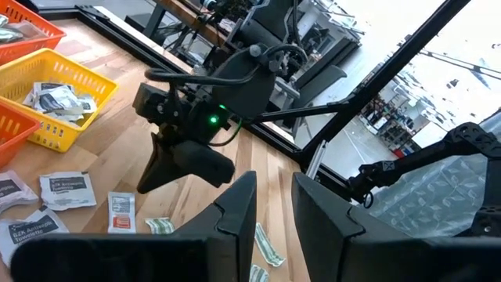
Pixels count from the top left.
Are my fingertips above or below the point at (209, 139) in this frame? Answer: below
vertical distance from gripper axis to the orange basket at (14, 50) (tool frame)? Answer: 5.7 cm up
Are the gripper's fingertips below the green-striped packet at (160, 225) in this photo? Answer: no
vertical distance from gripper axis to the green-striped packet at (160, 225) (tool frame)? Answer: 16.7 cm down
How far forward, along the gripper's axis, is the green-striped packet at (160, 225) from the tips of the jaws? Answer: 18.7 cm
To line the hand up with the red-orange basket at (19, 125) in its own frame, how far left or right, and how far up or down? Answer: 27.1 cm left and 2.2 cm down
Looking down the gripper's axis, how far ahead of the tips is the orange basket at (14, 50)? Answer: 27.6 cm
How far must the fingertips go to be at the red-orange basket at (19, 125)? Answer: 32.2 cm
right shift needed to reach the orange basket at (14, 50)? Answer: no
